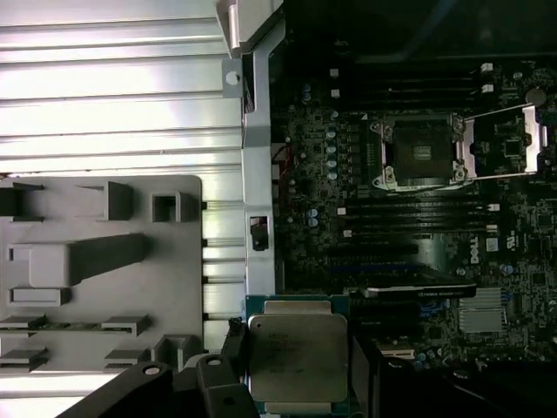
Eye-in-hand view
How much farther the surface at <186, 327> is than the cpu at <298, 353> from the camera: 21.9 centimetres.
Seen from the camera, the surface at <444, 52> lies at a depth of 32.9 centimetres.
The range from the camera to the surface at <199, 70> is 36.7 centimetres.
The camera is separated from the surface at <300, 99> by 34.6 centimetres.
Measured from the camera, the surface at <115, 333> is 34.1 centimetres away.
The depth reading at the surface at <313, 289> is 34.0 centimetres.
